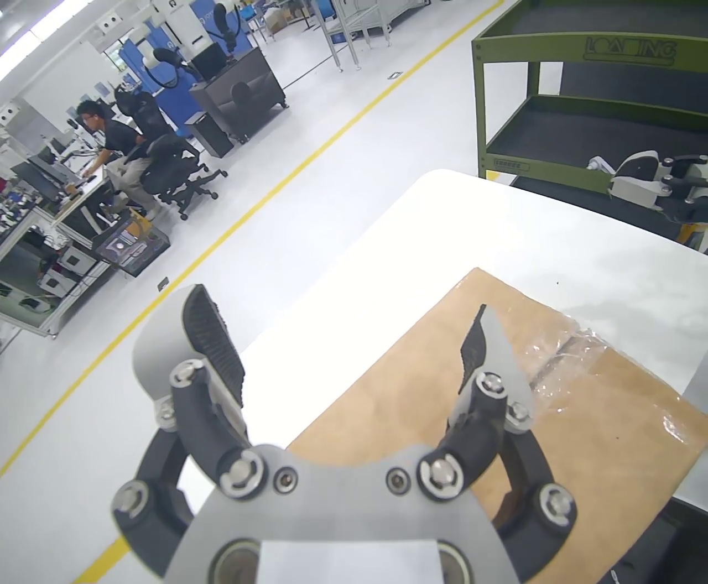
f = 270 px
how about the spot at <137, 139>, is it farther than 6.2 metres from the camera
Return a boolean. False
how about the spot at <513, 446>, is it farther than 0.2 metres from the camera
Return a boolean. False
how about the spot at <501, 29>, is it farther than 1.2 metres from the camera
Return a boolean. False
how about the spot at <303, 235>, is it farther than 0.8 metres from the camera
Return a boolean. True
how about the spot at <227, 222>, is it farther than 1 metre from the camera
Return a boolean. True
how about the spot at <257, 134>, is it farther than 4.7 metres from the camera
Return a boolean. False
